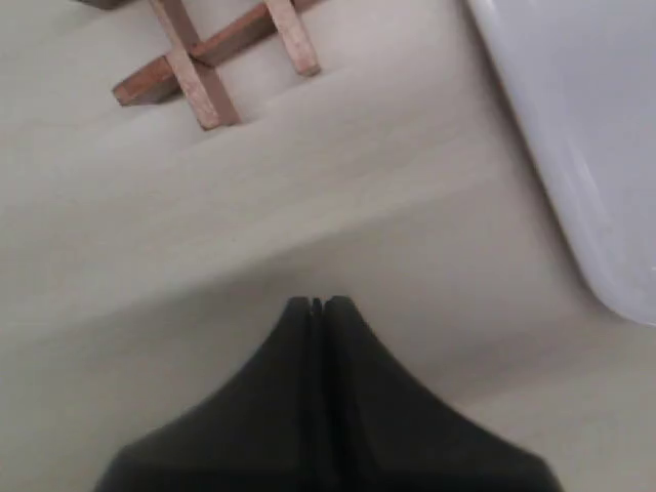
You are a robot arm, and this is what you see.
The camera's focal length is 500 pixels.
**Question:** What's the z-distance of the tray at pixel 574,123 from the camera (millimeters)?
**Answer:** 158 mm.

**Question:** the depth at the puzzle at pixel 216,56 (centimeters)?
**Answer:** 15 cm.

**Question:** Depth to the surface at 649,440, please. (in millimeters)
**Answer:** 181 mm.

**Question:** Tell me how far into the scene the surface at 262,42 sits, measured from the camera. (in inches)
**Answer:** 6 in.

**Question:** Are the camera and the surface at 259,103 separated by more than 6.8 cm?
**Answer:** Yes.

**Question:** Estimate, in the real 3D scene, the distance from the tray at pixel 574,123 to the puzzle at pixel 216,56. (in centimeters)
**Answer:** 11 cm.

